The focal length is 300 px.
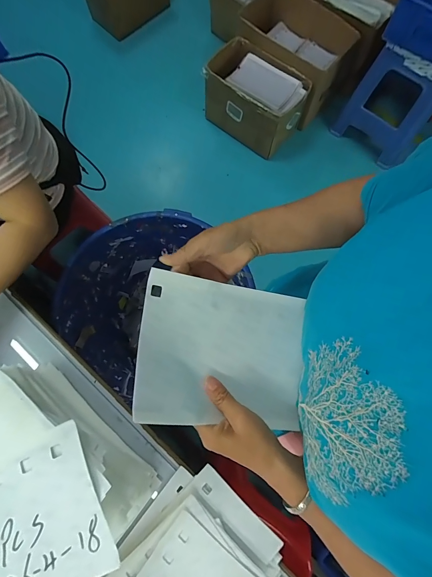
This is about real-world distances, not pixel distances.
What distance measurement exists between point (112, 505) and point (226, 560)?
20.5 centimetres

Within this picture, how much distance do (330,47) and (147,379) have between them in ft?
6.40

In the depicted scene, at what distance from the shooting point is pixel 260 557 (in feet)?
1.52

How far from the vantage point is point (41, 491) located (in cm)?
34.7

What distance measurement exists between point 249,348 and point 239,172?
54.04 inches

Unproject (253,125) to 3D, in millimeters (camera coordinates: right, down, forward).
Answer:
(174, -756, 1383)

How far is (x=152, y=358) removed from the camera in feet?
1.08

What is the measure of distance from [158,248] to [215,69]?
104.4cm

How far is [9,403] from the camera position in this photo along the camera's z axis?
1.225 ft

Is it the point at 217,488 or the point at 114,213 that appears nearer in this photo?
the point at 217,488

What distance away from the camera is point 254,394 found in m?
0.36

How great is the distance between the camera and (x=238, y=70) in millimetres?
1382

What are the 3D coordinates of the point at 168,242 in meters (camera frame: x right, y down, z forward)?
(-0.153, -0.149, 0.957)

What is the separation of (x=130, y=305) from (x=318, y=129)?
1273 mm

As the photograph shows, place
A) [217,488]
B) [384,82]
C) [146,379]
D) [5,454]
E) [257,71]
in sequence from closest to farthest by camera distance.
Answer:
1. [146,379]
2. [5,454]
3. [217,488]
4. [384,82]
5. [257,71]

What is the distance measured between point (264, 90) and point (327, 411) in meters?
1.53

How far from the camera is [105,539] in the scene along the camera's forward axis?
0.34 metres

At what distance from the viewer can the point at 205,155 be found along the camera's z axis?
1617mm

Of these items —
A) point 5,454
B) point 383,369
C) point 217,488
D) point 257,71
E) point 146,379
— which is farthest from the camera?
point 257,71

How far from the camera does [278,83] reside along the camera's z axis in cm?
138.1

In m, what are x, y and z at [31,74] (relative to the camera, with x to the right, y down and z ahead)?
(-0.809, -0.941, 1.305)

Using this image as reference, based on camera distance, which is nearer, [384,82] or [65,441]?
[65,441]

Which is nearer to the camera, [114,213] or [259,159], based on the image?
[259,159]
